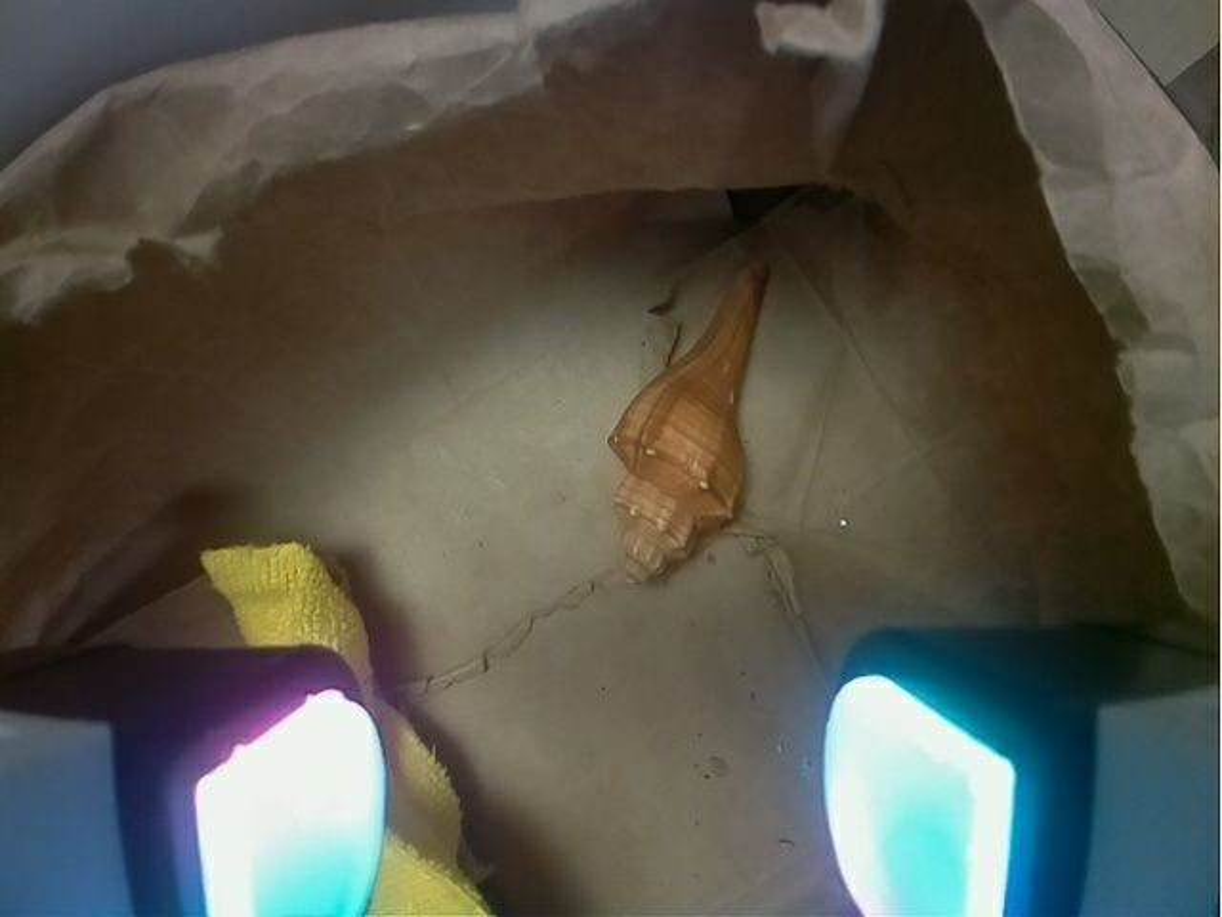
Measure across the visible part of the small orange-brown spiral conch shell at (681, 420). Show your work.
Real size ≈ 2.7 cm
Endpoints: (624, 414), (738, 427)
Size in the image = sqrt((738 - 624)^2 + (427 - 414)^2) = 115 px
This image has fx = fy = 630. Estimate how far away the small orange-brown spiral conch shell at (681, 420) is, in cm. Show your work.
Depth = focal length * real size / size in the image = 630 * 2.7 / 115 = 14.8 cm
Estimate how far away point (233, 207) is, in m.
0.085
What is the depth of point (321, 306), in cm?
14.6
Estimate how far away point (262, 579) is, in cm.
14.4
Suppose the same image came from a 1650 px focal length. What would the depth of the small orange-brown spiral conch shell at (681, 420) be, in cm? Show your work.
Depth = focal length * real size / size in the image = 1650 * 2.7 / 115 = 38.7 cm
